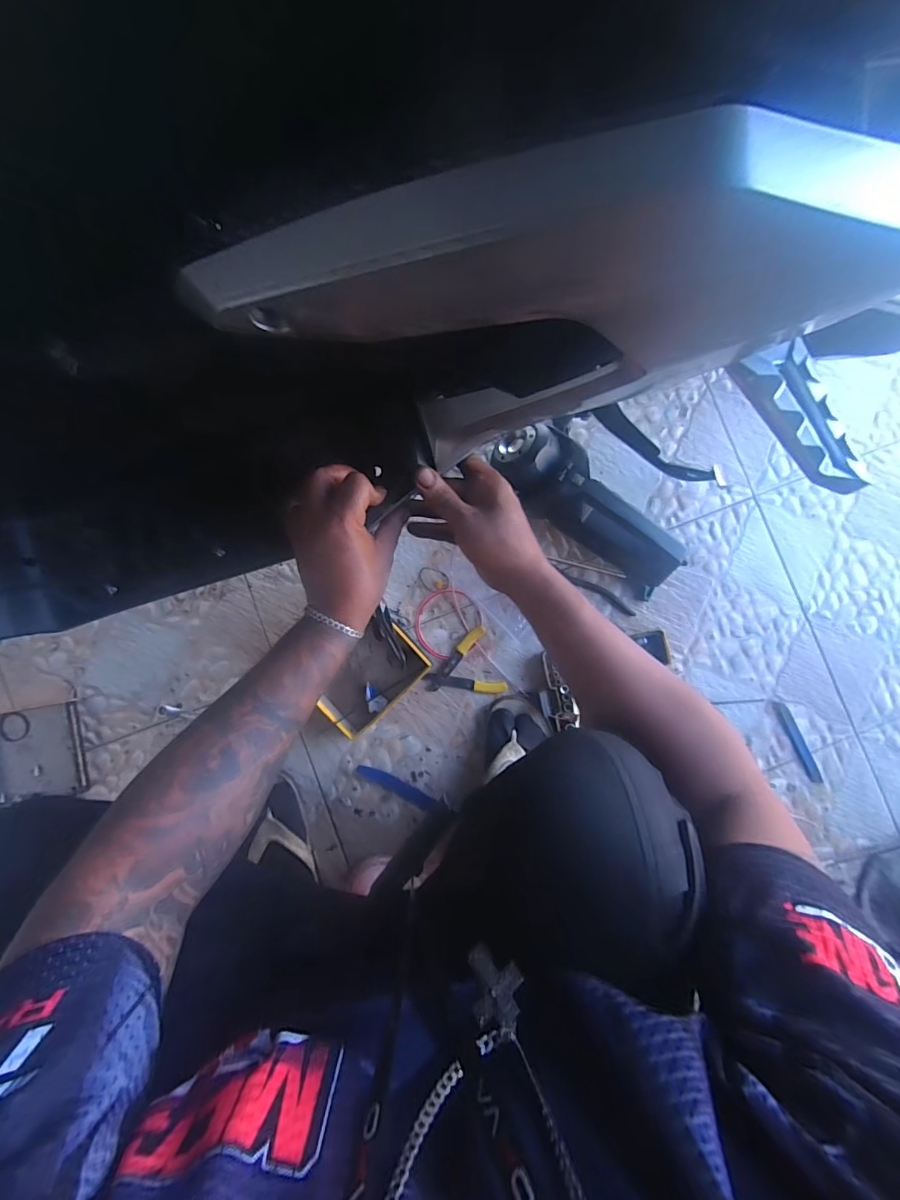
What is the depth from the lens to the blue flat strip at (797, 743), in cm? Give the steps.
Opposite edges: (776, 700), (818, 785)
Physical span parallel to the image plane ~ 14.5 cm
Span in pixels = sqrt((818 - 776)**2 + (785 - 700)**2) = 95 px
Focal length ~ 450 px
Distance = focal length * physical span / span in pixels = 450 * 14.5 / 95 = 68.7 cm
